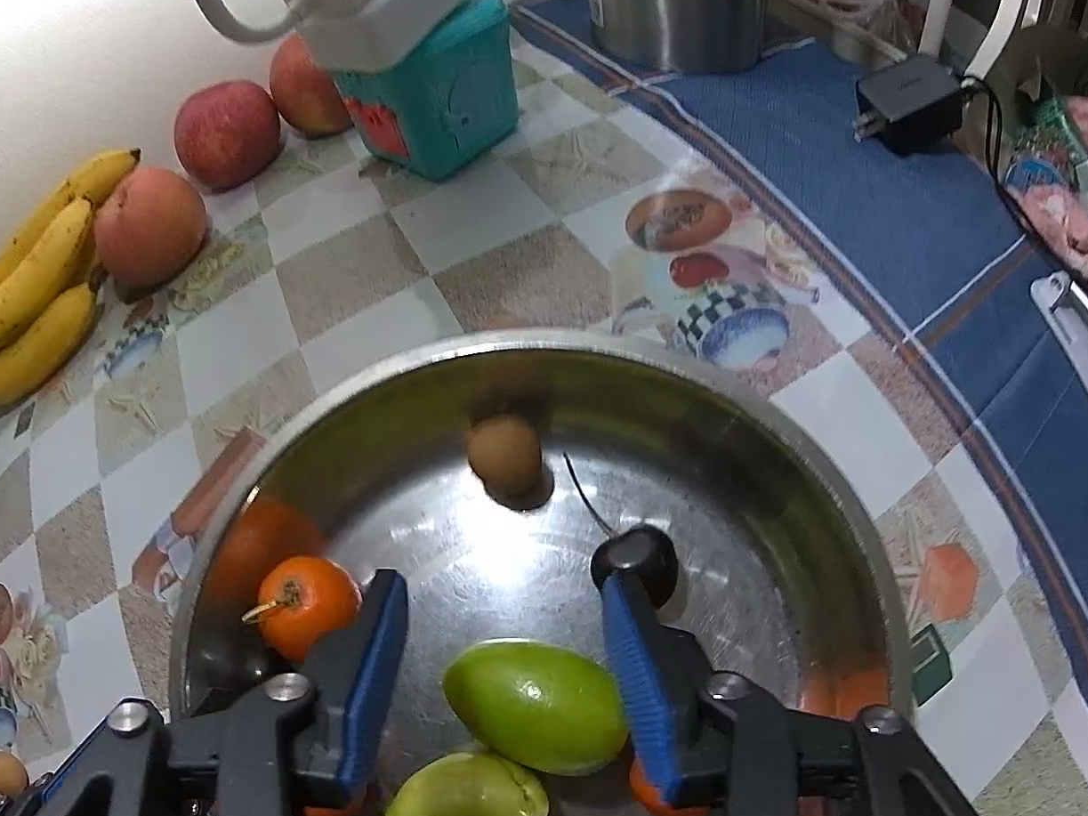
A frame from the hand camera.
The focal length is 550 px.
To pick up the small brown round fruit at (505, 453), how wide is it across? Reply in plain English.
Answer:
Side to side, the width of the small brown round fruit at (505, 453) is about 2.4 cm.
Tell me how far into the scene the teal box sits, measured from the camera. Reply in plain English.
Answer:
The range from the camera to the teal box is 22.3 cm.
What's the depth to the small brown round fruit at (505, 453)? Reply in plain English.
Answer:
The z-distance from the camera to the small brown round fruit at (505, 453) is 17.9 cm.
